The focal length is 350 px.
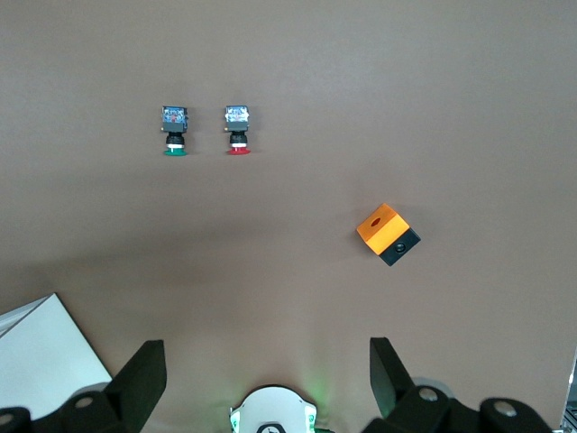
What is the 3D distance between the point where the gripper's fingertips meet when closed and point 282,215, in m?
0.484

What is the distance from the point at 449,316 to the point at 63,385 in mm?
740

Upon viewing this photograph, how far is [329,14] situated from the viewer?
21.47 inches

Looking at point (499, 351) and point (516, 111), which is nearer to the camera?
point (516, 111)

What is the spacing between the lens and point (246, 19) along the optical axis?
544mm

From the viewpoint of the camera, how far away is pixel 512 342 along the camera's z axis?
2.459 ft

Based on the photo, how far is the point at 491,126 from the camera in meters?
0.607

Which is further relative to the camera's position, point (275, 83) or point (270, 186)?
point (270, 186)

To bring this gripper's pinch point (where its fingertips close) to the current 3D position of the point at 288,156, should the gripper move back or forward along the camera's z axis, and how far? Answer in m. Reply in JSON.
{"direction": "forward", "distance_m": 0.447}

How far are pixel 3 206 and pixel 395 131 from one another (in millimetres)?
707

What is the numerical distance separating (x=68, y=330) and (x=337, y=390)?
1.855ft

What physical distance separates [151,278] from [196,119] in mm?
314

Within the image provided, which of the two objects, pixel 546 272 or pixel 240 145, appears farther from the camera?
pixel 546 272

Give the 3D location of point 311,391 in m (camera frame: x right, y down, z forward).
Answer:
(0.046, 0.384, 0.770)

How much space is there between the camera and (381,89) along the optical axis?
583 millimetres

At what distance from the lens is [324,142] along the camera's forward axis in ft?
1.986

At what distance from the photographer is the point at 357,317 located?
0.716 meters

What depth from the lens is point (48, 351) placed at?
59.6 cm

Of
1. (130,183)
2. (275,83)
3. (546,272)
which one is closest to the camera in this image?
(275,83)

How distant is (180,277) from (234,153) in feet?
0.874

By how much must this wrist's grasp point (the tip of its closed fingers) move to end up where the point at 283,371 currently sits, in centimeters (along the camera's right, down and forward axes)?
(-0.5, 27.1, 58.6)

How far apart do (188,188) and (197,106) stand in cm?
14.1

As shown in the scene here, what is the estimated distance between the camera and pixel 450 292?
0.706m

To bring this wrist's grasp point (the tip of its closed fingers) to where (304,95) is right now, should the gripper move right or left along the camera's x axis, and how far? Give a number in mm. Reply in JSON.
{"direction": "right", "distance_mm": 33}

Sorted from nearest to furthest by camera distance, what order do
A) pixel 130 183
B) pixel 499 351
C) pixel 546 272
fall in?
1. pixel 130 183
2. pixel 546 272
3. pixel 499 351

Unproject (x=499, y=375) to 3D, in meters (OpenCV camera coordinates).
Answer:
(0.468, 0.354, 0.776)

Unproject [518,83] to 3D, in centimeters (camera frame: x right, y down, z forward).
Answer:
(38.7, -22.8, 58.7)
